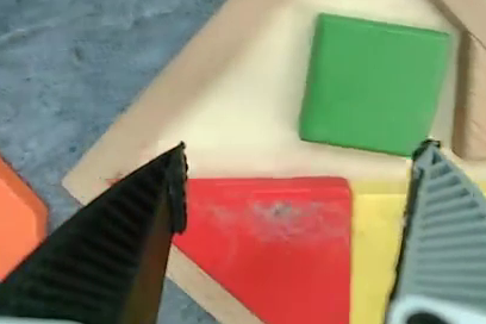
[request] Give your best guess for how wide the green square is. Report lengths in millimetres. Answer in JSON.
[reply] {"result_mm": 35}
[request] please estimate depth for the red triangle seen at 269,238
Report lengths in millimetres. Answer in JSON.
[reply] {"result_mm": 158}
